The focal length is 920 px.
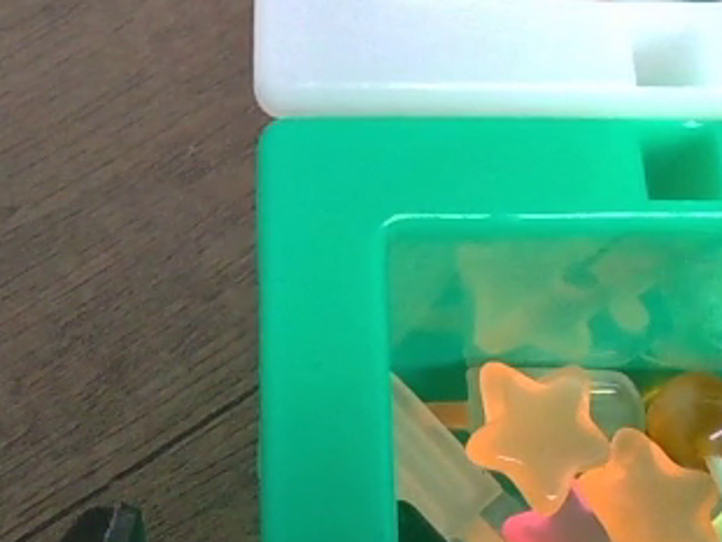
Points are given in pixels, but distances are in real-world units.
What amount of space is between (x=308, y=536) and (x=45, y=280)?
0.298 ft

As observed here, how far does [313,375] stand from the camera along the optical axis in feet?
0.24

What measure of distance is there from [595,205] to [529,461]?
0.211 ft

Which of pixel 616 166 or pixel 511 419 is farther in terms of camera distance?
pixel 511 419

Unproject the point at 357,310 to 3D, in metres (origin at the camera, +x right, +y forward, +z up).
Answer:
(0.000, 0.076, -0.003)

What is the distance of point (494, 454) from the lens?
0.14 metres

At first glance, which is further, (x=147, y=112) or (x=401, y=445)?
(x=147, y=112)

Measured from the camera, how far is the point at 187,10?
0.16 metres

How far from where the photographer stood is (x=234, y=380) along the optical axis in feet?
0.48

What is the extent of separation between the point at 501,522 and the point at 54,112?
99 mm

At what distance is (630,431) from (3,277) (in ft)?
0.33

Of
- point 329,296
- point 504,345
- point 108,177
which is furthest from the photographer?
point 108,177

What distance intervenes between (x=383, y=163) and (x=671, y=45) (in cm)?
2.8

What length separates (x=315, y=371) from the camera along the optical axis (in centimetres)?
7.5

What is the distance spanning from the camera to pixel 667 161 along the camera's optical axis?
0.08 metres

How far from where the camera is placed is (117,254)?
149 mm

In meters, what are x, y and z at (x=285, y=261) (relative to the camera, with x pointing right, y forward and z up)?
(-0.007, 0.077, 0.001)

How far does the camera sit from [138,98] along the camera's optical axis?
0.514 feet

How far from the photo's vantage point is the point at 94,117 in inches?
6.08

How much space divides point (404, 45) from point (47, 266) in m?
0.09

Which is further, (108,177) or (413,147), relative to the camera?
(108,177)

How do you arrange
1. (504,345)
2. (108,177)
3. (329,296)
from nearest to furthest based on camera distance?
(329,296) < (504,345) < (108,177)

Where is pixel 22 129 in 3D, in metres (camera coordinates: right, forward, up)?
(-0.059, 0.152, 0.025)
